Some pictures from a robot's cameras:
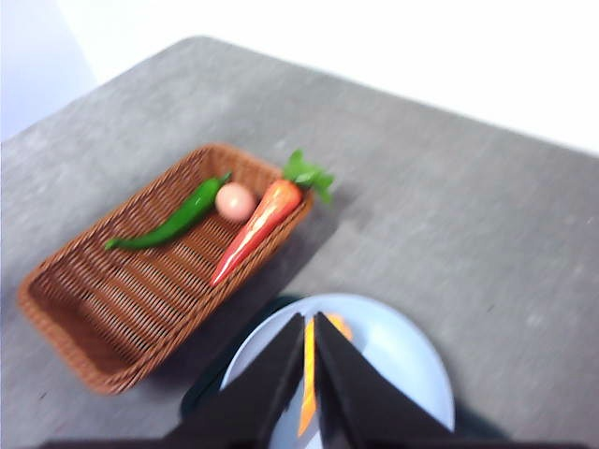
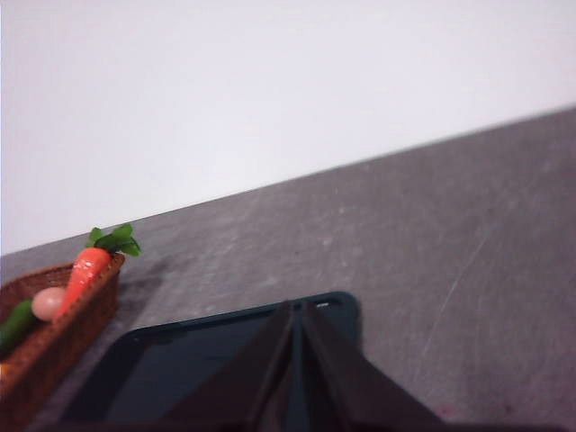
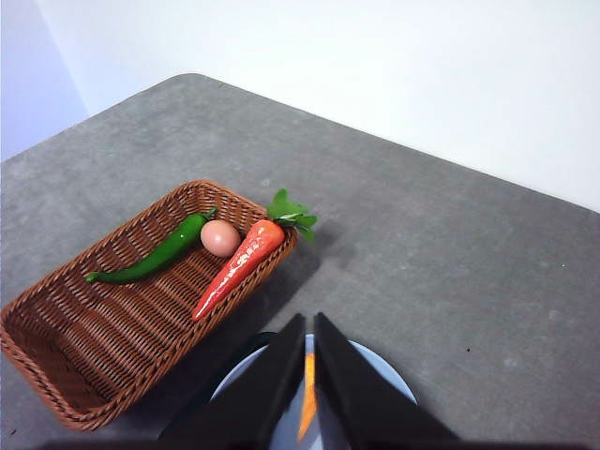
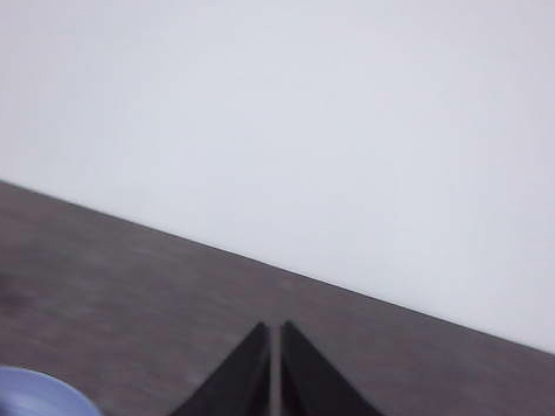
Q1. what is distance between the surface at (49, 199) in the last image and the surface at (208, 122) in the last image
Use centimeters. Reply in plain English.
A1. Close to 28.2 cm.

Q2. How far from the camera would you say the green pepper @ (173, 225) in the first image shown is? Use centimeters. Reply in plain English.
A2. Approximately 51.5 cm.

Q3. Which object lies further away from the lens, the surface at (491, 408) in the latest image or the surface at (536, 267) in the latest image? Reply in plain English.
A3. The surface at (536, 267) in the latest image sits farther back.

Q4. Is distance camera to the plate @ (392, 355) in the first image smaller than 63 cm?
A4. yes

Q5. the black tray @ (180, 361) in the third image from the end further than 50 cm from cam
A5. no

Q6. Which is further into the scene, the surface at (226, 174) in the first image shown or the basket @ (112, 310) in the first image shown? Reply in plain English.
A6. Farther: the surface at (226, 174) in the first image shown

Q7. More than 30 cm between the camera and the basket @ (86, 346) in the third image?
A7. yes

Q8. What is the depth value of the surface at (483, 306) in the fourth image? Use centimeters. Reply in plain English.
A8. Roughly 73.5 cm.

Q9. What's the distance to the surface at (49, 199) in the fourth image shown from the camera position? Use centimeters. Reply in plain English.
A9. 80.0 cm or so.

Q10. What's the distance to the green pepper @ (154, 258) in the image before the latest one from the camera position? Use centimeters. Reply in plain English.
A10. Looks like 51.7 cm.

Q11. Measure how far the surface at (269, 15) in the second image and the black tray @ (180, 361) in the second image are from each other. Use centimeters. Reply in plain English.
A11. approx 53.4 cm

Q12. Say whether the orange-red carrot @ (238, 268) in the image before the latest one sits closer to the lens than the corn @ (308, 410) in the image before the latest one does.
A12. no

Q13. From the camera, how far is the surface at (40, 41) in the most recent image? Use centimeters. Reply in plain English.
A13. The depth is 73.3 cm.

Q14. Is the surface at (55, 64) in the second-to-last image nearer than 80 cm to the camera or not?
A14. no

